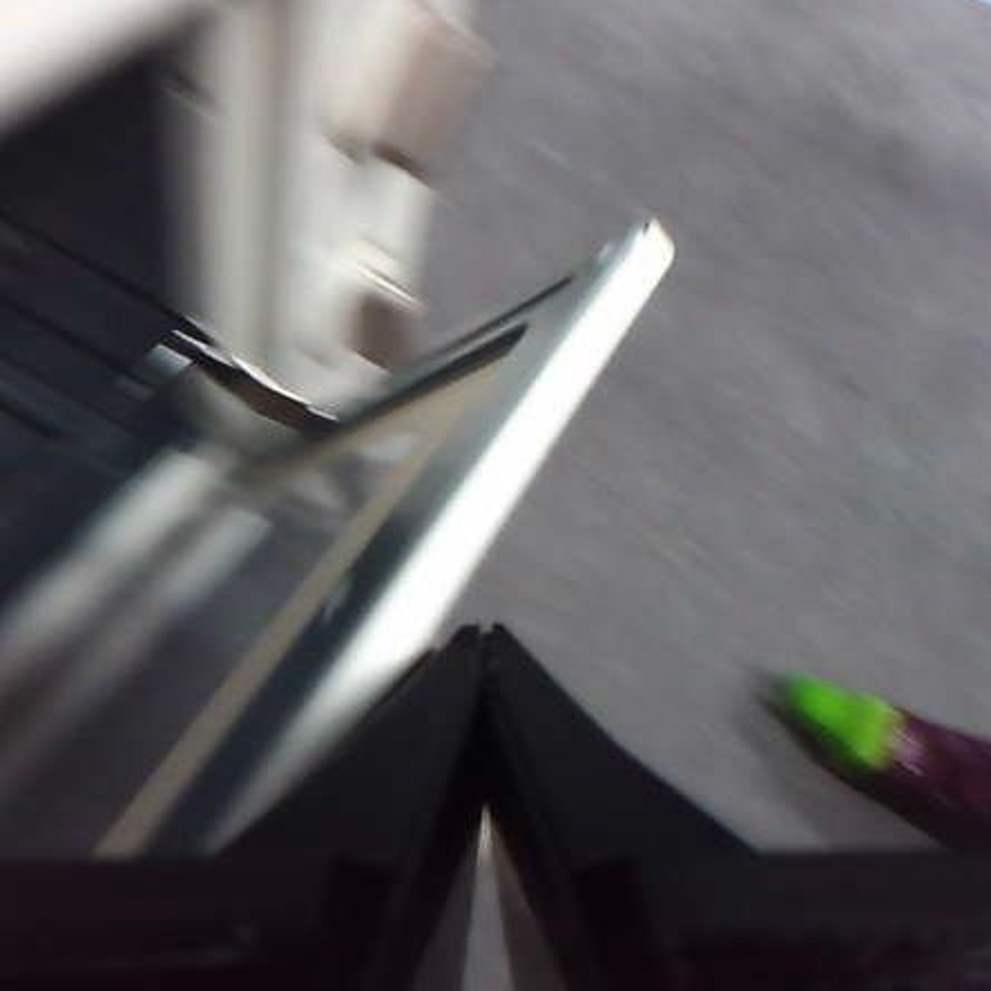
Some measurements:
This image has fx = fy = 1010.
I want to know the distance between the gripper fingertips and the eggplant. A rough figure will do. 22 cm.
